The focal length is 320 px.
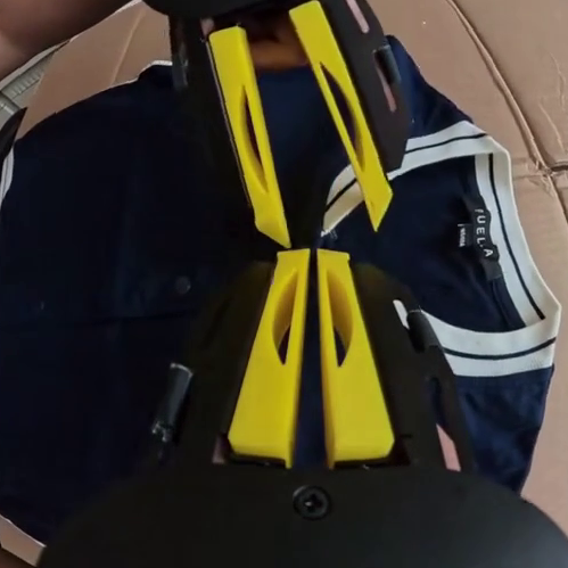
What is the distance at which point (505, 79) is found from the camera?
262 millimetres

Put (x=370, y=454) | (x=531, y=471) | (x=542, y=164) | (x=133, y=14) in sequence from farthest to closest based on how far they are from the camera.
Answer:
(x=133, y=14), (x=542, y=164), (x=531, y=471), (x=370, y=454)

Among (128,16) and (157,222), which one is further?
(128,16)

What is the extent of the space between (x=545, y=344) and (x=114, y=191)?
0.45 m

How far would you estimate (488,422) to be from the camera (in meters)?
0.20

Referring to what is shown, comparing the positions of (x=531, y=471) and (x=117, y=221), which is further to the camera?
(x=117, y=221)

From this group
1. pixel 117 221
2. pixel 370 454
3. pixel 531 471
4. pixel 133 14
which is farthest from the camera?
pixel 133 14

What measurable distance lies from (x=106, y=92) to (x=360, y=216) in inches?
16.40

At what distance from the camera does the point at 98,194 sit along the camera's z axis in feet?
1.10

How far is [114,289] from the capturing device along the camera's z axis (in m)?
0.29

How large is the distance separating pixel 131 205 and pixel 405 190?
0.28 metres

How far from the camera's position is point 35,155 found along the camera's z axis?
15.71 inches

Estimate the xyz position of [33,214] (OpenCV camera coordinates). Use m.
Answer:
(-0.355, -0.088, 0.368)

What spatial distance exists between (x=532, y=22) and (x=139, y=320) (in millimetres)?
630

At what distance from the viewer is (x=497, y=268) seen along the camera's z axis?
22.1 cm

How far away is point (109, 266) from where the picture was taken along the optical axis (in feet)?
1.00

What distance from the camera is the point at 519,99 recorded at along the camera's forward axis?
0.832ft

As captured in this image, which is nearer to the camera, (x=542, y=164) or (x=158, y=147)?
(x=542, y=164)

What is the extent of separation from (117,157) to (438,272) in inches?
14.66

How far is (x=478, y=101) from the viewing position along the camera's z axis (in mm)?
266

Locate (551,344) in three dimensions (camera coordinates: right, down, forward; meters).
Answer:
(0.206, 0.052, 0.193)

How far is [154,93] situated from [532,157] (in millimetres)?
452

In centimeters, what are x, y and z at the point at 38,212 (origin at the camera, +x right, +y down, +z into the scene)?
(-34.4, -9.0, 36.5)
